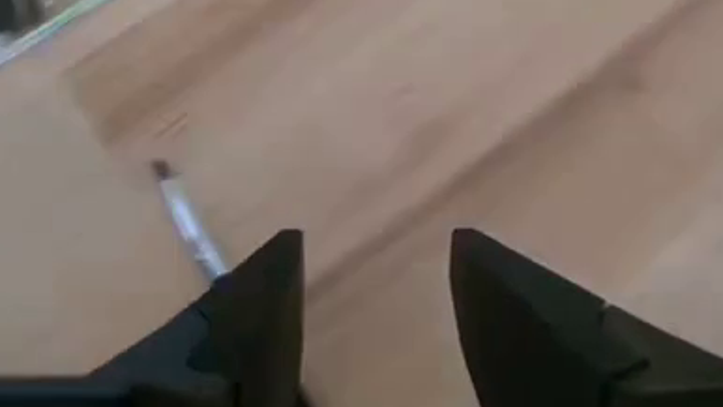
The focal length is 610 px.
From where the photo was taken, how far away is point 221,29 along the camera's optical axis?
0.560ft

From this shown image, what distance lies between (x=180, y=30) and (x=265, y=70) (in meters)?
0.029

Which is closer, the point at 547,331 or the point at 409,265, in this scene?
the point at 547,331

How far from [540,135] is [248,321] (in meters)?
0.115

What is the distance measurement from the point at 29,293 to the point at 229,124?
0.068 m

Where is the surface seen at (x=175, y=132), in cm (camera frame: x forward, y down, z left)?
(16.4, -2.0, 5.2)

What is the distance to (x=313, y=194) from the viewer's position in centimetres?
16.0

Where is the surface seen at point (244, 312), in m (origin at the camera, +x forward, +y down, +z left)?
(0.074, 0.013, 0.014)

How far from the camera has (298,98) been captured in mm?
166

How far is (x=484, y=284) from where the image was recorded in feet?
0.298

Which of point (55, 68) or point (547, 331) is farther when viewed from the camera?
point (55, 68)

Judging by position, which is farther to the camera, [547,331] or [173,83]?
[173,83]

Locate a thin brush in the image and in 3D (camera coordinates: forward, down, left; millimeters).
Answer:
(186, 214), at (159, 3, 46)

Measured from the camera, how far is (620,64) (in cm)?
16.7

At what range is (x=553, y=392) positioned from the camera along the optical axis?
0.072 metres

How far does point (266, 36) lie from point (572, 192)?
0.306ft

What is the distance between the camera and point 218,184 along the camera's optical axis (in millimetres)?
161

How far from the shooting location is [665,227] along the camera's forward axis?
0.517ft
